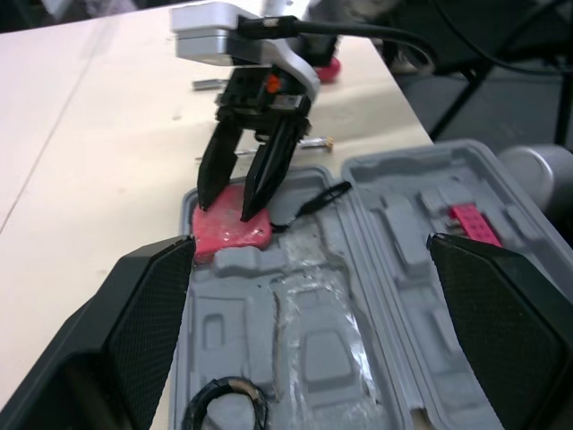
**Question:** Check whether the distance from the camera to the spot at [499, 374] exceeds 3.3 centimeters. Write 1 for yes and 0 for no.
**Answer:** 1

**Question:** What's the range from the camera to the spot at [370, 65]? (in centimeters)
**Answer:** 43.1 centimeters.

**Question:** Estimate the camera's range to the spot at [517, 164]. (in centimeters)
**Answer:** 35.6 centimeters.

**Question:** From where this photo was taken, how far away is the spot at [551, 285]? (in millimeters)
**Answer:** 66 millimeters.

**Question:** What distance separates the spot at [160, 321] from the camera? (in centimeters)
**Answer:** 7.4 centimeters.

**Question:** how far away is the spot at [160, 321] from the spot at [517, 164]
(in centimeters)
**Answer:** 39.5 centimeters.

